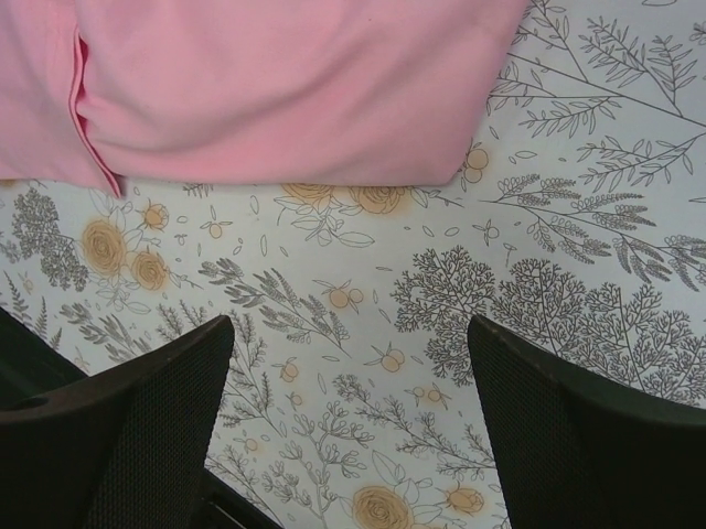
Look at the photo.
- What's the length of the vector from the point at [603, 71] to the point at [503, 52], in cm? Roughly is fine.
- 5 cm.
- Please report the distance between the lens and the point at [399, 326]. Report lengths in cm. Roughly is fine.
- 24 cm.
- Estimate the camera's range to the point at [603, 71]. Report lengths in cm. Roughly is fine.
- 19 cm.
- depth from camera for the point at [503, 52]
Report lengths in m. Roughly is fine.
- 0.18 m.
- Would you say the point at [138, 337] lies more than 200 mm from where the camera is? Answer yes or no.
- Yes.
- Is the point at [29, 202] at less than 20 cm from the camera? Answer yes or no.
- No.
